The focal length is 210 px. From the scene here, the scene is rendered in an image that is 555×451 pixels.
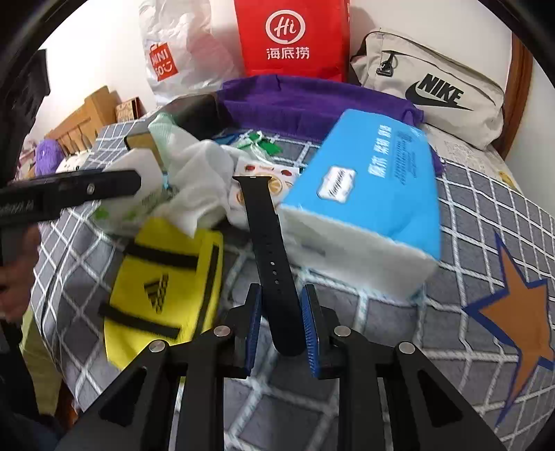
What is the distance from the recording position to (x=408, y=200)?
9.8cm

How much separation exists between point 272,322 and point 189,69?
0.510 metres

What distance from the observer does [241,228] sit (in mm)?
151

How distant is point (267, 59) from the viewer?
349 millimetres

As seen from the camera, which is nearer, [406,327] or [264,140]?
[406,327]

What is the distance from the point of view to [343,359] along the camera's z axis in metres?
0.065

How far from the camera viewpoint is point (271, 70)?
36.9cm

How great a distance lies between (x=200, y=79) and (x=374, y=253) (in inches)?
19.92

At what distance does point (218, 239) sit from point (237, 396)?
0.329ft

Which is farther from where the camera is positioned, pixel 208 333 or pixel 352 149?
pixel 352 149

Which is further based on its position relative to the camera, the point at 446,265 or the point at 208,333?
the point at 446,265

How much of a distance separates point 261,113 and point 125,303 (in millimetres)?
252

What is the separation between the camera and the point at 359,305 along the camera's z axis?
12.2 centimetres

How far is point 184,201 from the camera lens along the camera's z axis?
4.97 inches

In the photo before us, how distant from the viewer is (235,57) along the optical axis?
0.374 m

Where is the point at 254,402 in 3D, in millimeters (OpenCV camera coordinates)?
(-15, 93, 92)

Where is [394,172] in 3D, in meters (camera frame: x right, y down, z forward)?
(0.066, -0.038, 0.109)

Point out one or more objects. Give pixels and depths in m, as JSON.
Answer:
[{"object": "black watch strap", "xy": [267, 250], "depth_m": 0.132}, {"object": "white cloth", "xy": [198, 187], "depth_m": 0.133}, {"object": "blue tissue pack", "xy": [368, 187], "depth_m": 0.103}]
